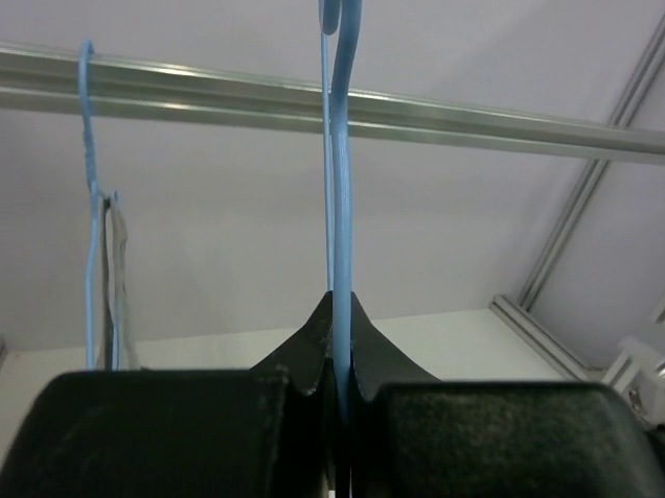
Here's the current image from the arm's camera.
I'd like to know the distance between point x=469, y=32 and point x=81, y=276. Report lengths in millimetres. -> roughly 684 mm
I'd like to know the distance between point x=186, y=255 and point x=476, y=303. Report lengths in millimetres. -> roughly 679 mm
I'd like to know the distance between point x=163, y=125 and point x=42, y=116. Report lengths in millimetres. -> roughly 133 mm
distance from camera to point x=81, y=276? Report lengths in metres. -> roughly 0.616 m
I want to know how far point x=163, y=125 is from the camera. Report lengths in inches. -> roughly 21.0 in
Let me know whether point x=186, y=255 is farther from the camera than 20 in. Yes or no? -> yes
